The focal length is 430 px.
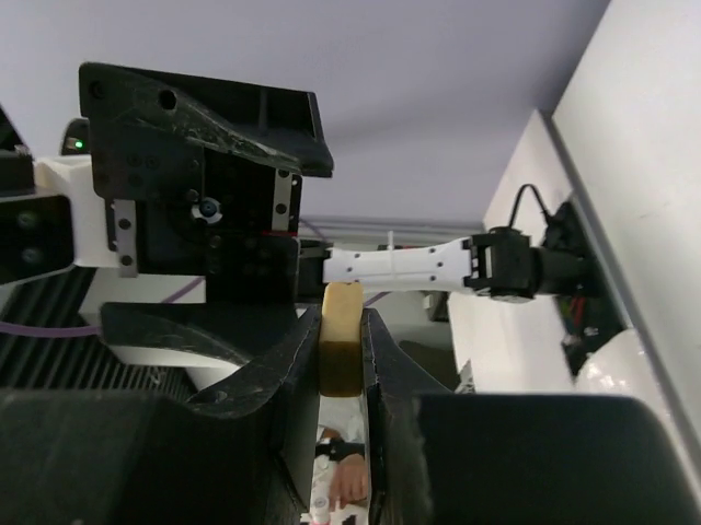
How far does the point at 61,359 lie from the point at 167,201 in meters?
3.377

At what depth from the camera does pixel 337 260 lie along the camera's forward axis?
0.572 meters

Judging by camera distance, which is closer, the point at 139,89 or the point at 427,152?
the point at 139,89

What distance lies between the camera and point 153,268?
0.233m

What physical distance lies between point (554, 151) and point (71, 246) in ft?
2.011

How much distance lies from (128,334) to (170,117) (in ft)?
0.367

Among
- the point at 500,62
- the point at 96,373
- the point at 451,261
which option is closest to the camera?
the point at 451,261

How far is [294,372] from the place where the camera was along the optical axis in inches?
3.42

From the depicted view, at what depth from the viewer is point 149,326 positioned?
0.700 feet

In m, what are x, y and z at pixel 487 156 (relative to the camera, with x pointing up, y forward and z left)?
(0.185, 0.773, -0.230)

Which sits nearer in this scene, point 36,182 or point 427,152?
point 36,182

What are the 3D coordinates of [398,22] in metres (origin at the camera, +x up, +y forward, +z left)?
(0.327, 0.588, -0.052)

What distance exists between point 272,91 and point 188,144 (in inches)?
1.89

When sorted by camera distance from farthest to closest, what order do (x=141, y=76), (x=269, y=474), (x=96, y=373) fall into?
(x=96, y=373)
(x=141, y=76)
(x=269, y=474)

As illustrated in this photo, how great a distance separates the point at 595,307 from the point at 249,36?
581mm

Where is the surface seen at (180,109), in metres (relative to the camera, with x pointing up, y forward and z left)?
(0.061, 0.174, 0.073)

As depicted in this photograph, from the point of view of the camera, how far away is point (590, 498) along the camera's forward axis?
0.029 metres

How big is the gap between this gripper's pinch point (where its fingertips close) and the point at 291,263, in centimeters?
9.8

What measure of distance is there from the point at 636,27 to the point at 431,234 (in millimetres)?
513

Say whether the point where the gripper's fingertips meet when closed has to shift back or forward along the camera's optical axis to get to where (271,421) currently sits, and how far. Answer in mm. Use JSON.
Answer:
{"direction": "back", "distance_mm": 87}

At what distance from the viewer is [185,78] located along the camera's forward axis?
0.191 metres

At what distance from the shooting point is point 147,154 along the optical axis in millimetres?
204

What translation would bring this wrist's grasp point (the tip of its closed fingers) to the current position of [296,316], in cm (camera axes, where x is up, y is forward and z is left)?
(-1.1, 7.7, 2.8)

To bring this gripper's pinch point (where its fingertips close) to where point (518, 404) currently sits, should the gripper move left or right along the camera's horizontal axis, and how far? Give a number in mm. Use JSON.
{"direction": "right", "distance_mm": 18}

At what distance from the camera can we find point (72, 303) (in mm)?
2964

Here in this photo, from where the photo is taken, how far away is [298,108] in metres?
0.200

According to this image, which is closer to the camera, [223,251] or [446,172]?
[223,251]
